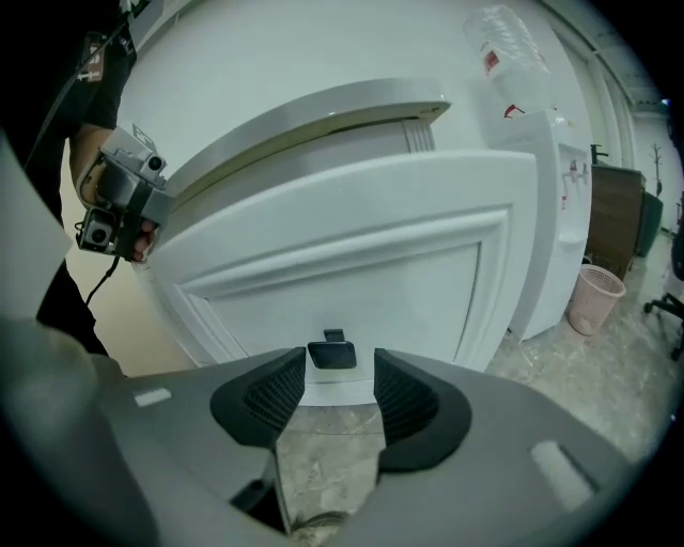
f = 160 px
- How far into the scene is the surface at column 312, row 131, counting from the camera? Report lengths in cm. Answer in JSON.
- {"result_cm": 20.5}
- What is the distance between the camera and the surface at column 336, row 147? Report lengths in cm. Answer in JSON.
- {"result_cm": 23.6}
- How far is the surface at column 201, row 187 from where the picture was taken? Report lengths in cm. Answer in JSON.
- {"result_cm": 24.4}
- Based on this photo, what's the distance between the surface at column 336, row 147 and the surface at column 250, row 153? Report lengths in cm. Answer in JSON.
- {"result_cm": 14.4}
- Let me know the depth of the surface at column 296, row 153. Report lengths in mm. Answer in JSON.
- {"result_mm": 236}
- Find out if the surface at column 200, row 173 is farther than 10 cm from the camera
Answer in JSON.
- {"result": true}
